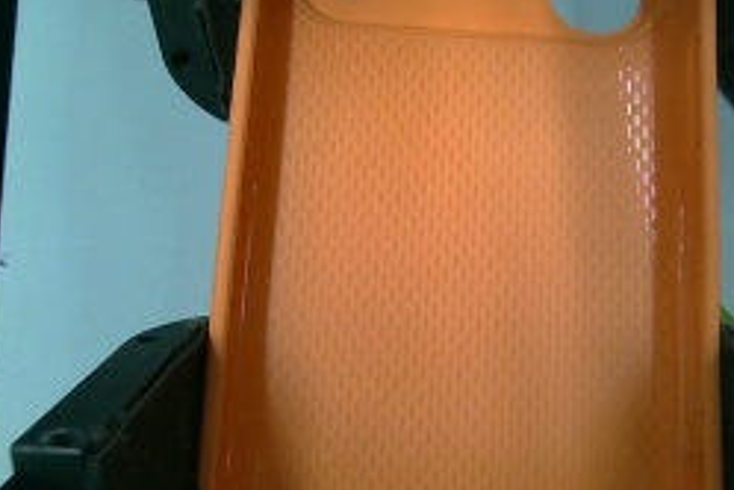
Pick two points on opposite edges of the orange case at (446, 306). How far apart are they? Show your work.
Actual span: about 6.7 cm
Edge pixels: (213, 306), (717, 306)
Span in the image = 717 - 213 = 504 px
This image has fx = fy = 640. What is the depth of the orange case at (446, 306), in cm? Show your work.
Depth = focal length * actual span / span in the image = 640 * 6.7 / 504 = 8.5 cm
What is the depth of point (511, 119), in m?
0.095
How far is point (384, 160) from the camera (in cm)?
9.4
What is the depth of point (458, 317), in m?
0.091
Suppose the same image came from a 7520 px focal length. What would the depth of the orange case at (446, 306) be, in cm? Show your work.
Depth = focal length * actual span / span in the image = 7520 * 6.7 / 504 = 100.0 cm
